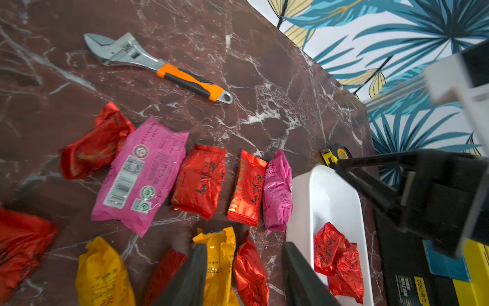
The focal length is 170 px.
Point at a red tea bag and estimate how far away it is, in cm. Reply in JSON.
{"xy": [243, 212], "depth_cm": 26.3}
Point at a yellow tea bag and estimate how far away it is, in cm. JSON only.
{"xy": [102, 284], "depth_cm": 12.6}
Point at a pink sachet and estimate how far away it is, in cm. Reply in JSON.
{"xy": [145, 167], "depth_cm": 19.0}
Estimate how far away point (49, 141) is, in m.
0.17
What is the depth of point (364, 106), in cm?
71.3
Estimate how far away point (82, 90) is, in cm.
19.9
